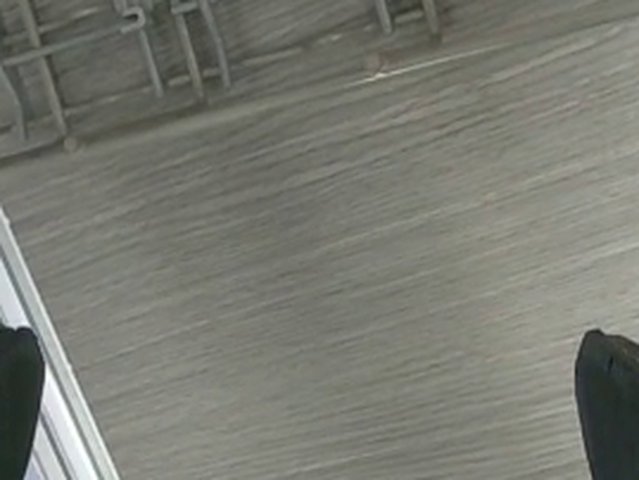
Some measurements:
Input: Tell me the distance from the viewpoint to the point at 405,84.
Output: 30.6 cm from the camera.
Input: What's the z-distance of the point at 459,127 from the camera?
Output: About 30.5 cm from the camera.
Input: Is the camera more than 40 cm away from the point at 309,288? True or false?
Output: false
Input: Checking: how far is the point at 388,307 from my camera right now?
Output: 32.6 cm from the camera.
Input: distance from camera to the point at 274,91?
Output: Depth: 31.9 cm.
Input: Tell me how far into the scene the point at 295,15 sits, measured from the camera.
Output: Its depth is about 31.0 cm.
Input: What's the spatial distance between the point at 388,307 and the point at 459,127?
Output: I get 6.8 cm.
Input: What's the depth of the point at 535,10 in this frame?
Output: It's 29.0 cm away.
